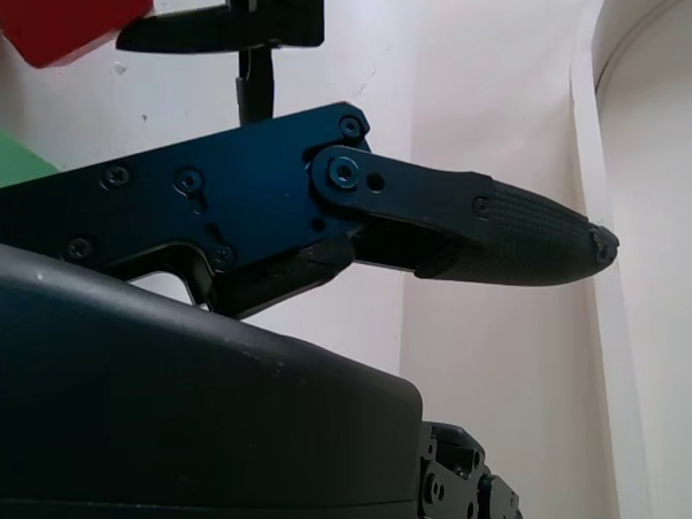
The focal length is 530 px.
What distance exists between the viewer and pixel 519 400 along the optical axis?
2.075ft

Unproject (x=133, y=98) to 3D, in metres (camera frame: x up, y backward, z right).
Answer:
(0.085, -0.285, -0.112)

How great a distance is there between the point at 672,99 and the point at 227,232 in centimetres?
82.1

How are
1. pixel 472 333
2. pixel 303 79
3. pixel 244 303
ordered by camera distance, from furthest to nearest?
1. pixel 472 333
2. pixel 303 79
3. pixel 244 303

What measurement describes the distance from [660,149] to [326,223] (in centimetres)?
75.7

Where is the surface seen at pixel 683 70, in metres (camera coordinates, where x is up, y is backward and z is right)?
(0.272, -0.721, 0.484)

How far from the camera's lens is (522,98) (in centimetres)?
79.0

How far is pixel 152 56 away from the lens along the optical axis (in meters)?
0.30

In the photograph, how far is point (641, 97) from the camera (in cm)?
73.4

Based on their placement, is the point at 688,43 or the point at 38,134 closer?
the point at 38,134

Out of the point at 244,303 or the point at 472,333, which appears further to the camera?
the point at 472,333

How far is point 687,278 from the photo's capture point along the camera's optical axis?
0.61 metres

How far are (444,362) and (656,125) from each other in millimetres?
445

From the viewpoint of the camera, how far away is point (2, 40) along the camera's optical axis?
221 millimetres

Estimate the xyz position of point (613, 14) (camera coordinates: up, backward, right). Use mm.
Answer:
(369, -761, 402)

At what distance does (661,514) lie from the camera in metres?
0.54

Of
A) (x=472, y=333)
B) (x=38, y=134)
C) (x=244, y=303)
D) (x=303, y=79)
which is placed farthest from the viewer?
(x=472, y=333)

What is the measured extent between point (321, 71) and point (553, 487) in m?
0.52

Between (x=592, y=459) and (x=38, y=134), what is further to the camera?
(x=592, y=459)

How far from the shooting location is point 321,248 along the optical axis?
8.9 centimetres

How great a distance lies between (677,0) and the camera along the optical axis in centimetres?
76.7

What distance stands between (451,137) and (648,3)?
0.37 m

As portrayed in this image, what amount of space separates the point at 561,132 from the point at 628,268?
0.741 ft
